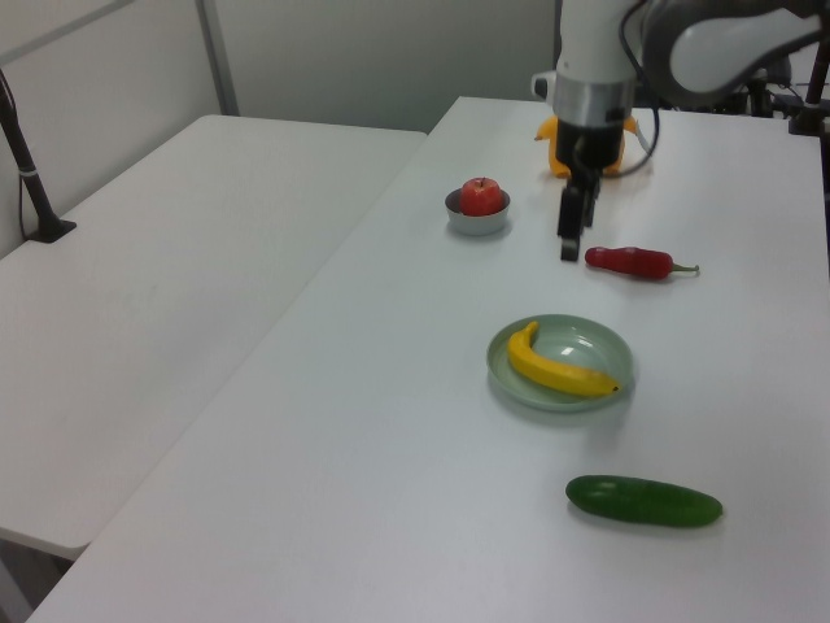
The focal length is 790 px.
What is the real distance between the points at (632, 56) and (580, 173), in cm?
13.8
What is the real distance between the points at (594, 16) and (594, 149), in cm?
14.9
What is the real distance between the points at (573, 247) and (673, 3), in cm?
29.4
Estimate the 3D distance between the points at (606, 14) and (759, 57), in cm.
15.7
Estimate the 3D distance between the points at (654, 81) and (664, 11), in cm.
6.6
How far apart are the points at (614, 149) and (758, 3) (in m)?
0.224
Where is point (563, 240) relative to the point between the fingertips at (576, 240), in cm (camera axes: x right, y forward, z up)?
-2.6, -5.0, -0.4
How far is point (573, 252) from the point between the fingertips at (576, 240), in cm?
5.8
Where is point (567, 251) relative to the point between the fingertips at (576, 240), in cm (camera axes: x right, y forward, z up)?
-2.2, -5.2, -1.7
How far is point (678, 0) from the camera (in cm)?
76.1
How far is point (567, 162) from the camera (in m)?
0.916
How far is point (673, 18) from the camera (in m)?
0.737
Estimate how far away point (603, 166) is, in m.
0.909
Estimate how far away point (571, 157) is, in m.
0.908
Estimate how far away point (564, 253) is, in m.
0.958
